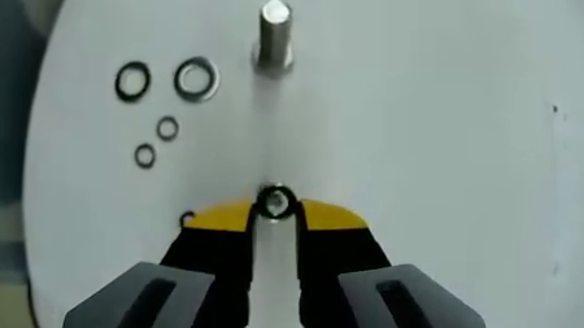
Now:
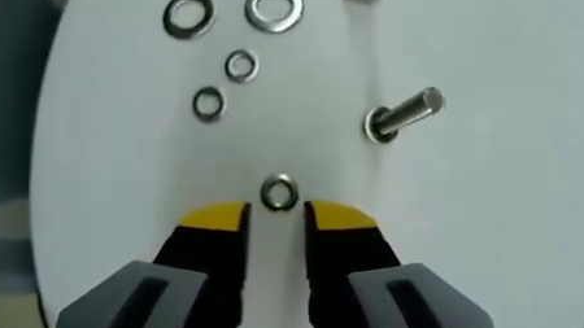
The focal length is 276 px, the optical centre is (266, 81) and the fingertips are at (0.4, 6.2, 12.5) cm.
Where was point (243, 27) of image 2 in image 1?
[173, 97]
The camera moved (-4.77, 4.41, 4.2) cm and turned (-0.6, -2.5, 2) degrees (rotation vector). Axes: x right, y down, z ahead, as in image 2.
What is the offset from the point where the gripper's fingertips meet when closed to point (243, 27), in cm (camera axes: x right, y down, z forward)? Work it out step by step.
In image 1: (173, 97)
Lens distortion: small
Corrected for the turn = (173, 97) rotated by (0.6, 2.5, -2) degrees = (187, 97)
Disparity in y = 97 − 27 = 70 px
Pixels from centre = 97 − 81 = 16 px
Depth = (focal length × move down − pixels from centre × move ahead) ÷ disparity = (276 × 4.41 − 16 × 4.2) ÷ 70 = (1217.16 − 67.2) ÷ 70 = 1149.96 ÷ 70 = 16.4 cm
Right of the camera = (x − centre x) × depth ÷ focal length = (243 − 266) × 16.4 ÷ 276 = -1.4 cm
Down from the camera = (y − centre y) × depth ÷ focal length = (27 − 81) × 16.4 ÷ 276 = -3.2 cm
From the fingertips = (right, down, depth) − fingertips = (-1.4, -3.2, 16.4) − (0.4, 6.2, 12.5) = (-1.8, -9.4, 3.9) cm
Between the fingers? no
